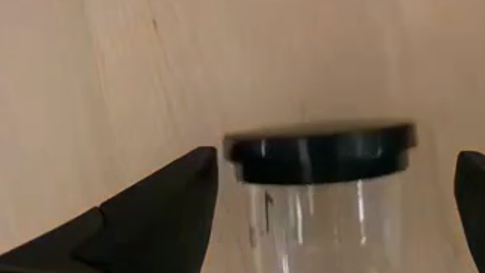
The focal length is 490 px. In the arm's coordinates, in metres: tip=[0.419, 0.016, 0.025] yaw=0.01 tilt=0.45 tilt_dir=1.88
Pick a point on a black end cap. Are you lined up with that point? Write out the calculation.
Black end cap: pixel (321, 154)
Where the gripper would land: (334, 170)
Offset right in the picture ~ -0.002 m
Offset up in the picture ~ 0.005 m
Picture right, in the arm's axes = (cos(yaw), sin(yaw)) = (cos(0.01), sin(0.01)) = (1.000, 0.010)
Picture up, in the arm's axes = (-sin(yaw), cos(yaw)) = (-0.010, 1.000)
Move = offset right * picture right + offset up * picture up = -0.002 * (1.000, 0.010) + 0.005 * (-0.010, 1.000) = (-0.002, 0.005) m
Goal = tip + move = (0.419, 0.016) + (-0.002, 0.005) = (0.417, 0.021) m
Length of the move = sqrt((-0.002)**2 + 0.005**2) = 0.005 m
Lined up (within 0.02 m)? 0.005 < 0.02, so yes
